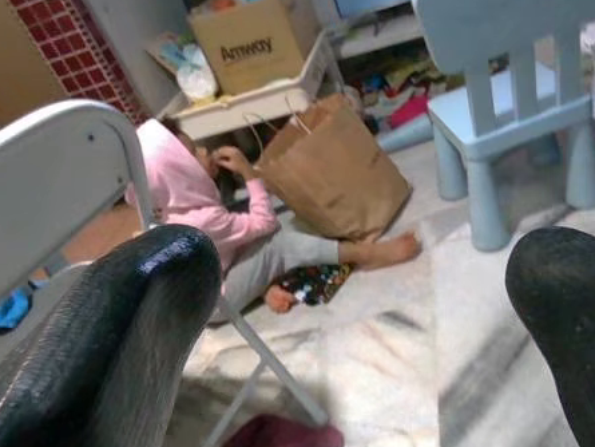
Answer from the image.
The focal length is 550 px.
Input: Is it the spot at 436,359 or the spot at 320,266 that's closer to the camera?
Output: the spot at 436,359
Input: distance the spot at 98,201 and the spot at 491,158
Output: about 0.77 meters
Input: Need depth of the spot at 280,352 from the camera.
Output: about 1.20 meters
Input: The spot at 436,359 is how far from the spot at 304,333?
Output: about 0.32 meters
